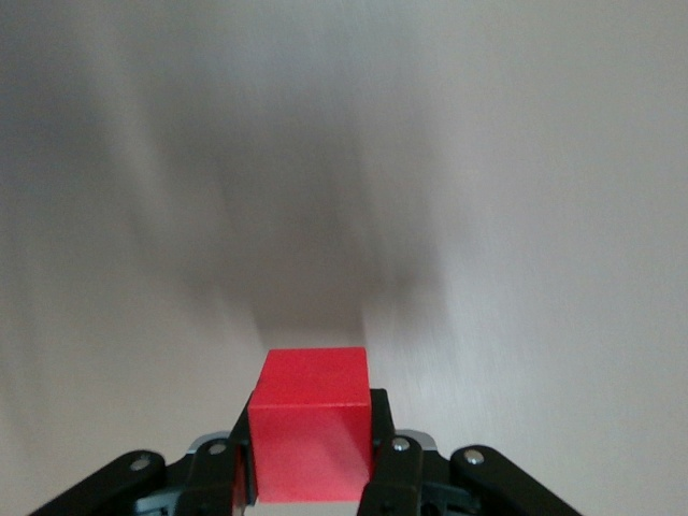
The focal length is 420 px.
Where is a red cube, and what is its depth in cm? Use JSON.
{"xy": [313, 431], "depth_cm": 11.7}
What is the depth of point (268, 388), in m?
0.125
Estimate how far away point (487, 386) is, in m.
0.200
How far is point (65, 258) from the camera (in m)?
0.208
